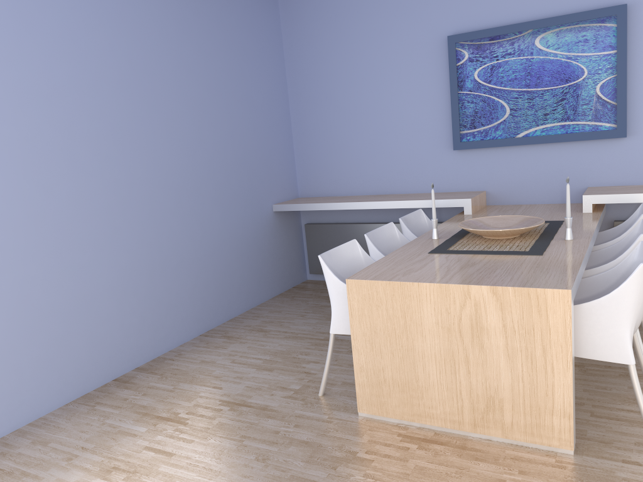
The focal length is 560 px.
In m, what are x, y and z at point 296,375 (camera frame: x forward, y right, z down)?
(3.38, -0.15, 0.82)

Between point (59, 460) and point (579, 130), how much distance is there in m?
3.94

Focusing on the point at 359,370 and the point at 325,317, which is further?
the point at 325,317

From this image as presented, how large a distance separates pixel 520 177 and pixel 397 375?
245cm

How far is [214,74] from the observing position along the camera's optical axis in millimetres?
4413

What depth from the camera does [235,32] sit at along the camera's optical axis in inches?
182

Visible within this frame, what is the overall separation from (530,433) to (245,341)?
2.20m

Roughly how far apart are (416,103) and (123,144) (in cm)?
243

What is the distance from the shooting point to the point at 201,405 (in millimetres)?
3107

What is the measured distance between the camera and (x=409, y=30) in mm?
4633

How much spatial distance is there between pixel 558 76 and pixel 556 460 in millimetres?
2885

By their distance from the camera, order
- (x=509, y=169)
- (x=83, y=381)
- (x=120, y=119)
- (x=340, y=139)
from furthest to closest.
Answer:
(x=340, y=139), (x=509, y=169), (x=120, y=119), (x=83, y=381)

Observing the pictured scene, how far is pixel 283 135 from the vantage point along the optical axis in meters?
5.26

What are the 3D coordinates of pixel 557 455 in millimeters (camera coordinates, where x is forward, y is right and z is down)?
(2331, 990, 900)

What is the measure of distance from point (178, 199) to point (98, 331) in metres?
1.11

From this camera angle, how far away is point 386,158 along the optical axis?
4967 mm

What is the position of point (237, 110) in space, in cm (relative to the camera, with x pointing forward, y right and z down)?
(466, -71, -109)

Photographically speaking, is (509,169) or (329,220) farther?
(329,220)

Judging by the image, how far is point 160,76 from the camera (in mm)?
3921

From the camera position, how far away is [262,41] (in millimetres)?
4966

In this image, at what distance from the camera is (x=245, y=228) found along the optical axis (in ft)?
15.6

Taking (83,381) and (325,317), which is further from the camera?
(325,317)

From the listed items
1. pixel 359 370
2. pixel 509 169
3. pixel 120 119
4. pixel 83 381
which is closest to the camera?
pixel 359 370
